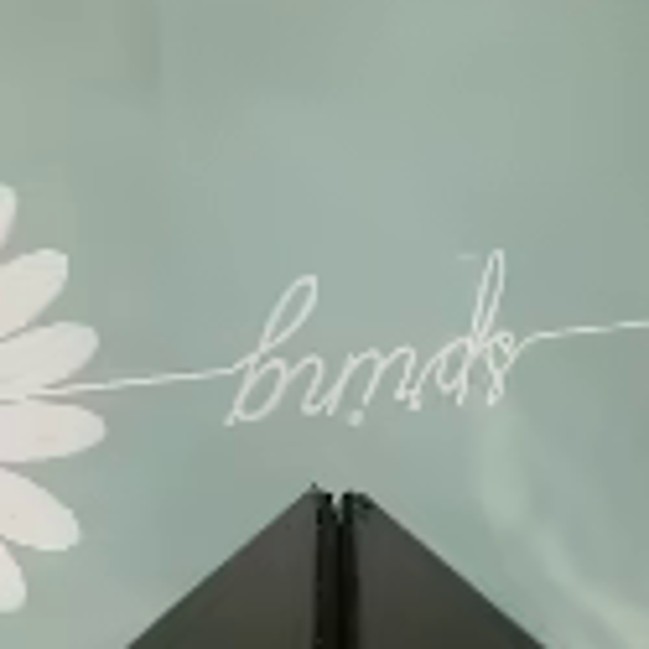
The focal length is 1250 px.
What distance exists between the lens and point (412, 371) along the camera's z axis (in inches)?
13.63

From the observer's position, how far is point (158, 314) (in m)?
0.306

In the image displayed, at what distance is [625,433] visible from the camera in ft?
1.281

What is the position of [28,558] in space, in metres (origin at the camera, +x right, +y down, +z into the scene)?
(-0.068, 0.054, 0.289)

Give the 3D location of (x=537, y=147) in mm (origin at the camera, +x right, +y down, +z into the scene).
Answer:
(63, -52, 369)

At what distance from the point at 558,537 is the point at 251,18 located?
0.178 meters

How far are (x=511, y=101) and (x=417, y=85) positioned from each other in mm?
34

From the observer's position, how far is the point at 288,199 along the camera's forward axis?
12.78 inches

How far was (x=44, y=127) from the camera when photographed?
290 mm

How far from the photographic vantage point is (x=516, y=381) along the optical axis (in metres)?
0.366

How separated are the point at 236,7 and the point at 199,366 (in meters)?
0.090

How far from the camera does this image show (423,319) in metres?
0.348

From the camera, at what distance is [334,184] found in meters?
0.332

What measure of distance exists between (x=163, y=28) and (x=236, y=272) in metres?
0.062

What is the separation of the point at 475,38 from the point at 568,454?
0.127 meters

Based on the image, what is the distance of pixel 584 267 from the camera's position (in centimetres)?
38.0

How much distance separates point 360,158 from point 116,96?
0.070 metres

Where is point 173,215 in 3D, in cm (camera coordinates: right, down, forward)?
(-3.7, -2.7, 30.7)
